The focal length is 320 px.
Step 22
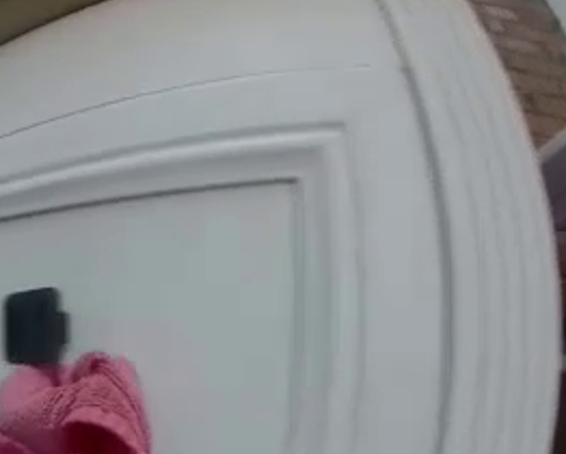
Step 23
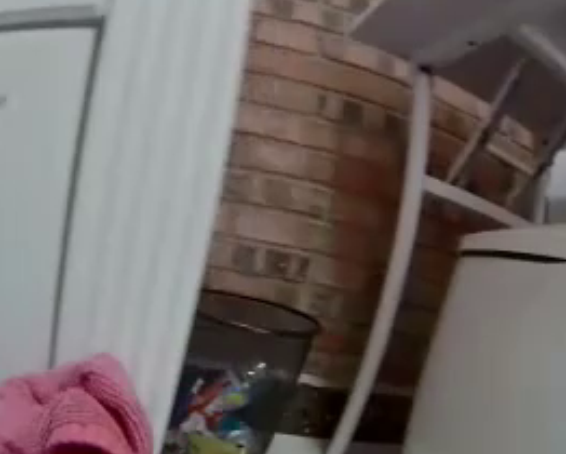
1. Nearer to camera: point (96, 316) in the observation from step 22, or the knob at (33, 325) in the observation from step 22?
The knob at (33, 325) in the observation from step 22
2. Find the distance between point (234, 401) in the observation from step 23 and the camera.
0.441 meters
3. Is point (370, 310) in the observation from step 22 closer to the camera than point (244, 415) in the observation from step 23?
Yes
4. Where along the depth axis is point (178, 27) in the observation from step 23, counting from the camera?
0.113 meters
